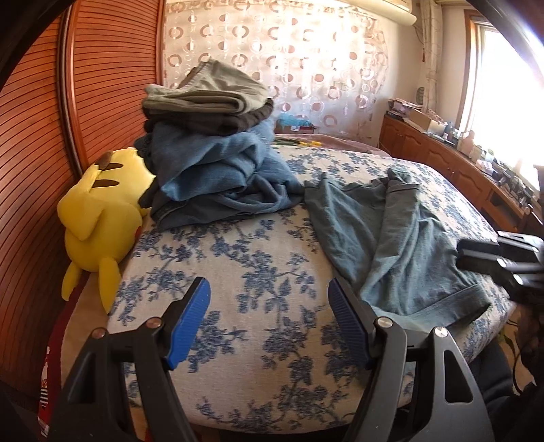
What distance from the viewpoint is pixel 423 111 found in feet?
4.750

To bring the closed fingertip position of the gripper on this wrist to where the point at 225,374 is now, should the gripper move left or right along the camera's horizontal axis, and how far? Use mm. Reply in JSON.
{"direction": "left", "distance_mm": 32}

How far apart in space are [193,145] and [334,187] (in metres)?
0.192

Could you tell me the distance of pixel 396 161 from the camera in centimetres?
46.4

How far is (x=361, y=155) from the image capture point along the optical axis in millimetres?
461

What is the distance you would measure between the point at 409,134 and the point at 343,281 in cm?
210.9

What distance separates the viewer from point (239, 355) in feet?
0.436

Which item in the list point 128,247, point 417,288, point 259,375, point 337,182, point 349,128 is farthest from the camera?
point 349,128

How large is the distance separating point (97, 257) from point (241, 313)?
1.410 feet

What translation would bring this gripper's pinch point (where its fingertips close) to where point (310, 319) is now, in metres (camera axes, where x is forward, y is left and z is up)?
(0.028, -0.034, -0.043)

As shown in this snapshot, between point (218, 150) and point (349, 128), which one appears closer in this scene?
point (218, 150)

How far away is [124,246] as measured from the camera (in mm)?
415

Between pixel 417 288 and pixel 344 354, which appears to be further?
pixel 417 288

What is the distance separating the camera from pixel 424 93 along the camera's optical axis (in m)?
1.396

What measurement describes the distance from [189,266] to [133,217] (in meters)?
0.379

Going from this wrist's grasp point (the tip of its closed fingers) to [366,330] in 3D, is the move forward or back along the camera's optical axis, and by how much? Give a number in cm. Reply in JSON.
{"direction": "back", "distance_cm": 6.2}

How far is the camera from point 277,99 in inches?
70.08

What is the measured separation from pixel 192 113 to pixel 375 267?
231 mm

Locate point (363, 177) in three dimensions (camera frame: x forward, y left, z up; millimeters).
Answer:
(361, -177, 91)

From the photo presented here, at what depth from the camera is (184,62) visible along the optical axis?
1408 mm

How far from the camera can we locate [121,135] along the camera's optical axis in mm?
645

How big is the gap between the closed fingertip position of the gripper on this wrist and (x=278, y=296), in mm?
52

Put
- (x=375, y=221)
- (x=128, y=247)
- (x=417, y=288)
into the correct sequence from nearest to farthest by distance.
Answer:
(x=417, y=288) < (x=375, y=221) < (x=128, y=247)

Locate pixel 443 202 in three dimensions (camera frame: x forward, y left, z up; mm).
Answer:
(335, -374, 51)

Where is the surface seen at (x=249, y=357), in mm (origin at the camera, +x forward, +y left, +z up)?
(132, 16, -97)

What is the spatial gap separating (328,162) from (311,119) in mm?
1810
